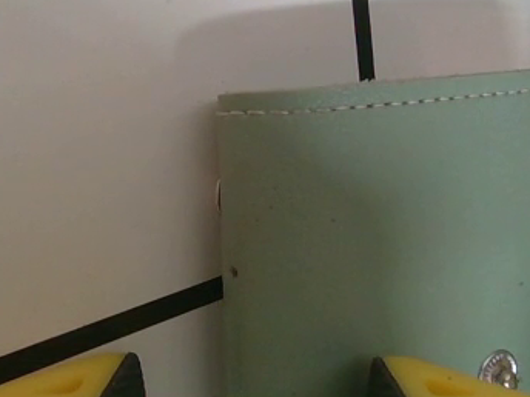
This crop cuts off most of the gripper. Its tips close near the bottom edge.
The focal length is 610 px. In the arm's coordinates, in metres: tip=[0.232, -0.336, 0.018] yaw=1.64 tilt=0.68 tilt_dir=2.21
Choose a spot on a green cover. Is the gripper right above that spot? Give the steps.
Green cover: pixel (409, 219)
Going straight down, the gripper lands at: (255, 383)
Offset right in the image ≈ 0.021 m
Offset up in the image ≈ 0.025 m
Image right, in the arm's axes = (cos(yaw), sin(yaw)) = (cos(1.64), sin(1.64)) = (-0.069, 0.998)
Image up, in the arm's axes = (-sin(yaw), cos(yaw)) = (-0.998, -0.069)
Move = offset right · image right + offset up · image up = 0.021 · (-0.069, 0.998) + 0.025 · (-0.998, -0.069) = (-0.026, 0.019) m
New position = tip + move = (0.232, -0.336) + (-0.026, 0.019) = (0.206, -0.317) m
Length of the move = √((-0.026)² + 0.019²) = 0.032 m
Lined up (within 0.02 m)? 0.032 ≥ 0.02, so no
